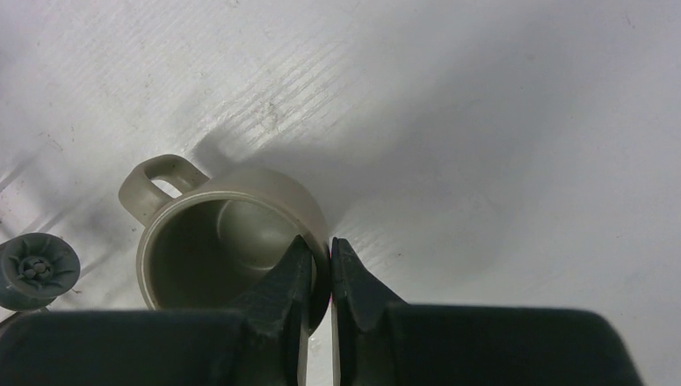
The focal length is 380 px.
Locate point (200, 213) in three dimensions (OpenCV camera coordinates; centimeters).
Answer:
(-5.6, 0.8, 15.1)

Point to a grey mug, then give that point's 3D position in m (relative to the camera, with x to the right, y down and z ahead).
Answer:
[222,236], at (-0.052, 0.019, 0.167)

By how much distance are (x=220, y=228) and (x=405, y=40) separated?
110mm

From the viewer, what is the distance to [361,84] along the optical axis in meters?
0.158

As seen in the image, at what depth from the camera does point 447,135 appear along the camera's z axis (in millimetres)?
161

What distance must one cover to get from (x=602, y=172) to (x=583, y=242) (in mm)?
32

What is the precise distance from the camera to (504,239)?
6.78 inches

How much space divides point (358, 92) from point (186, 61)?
7.5cm

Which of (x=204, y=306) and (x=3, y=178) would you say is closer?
(x=204, y=306)

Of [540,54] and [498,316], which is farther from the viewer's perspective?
[540,54]

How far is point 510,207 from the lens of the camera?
16.8 cm

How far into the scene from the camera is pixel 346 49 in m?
0.155

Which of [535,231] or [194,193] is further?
[535,231]

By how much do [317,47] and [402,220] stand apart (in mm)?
83

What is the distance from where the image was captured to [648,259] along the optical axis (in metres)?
0.170

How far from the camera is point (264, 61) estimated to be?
15.8 centimetres

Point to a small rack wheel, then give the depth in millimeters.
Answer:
(32, 266), 151 millimeters

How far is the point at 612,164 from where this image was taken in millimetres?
159

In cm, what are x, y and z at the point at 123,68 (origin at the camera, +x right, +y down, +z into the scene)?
(-9.5, -5.5, 16.3)
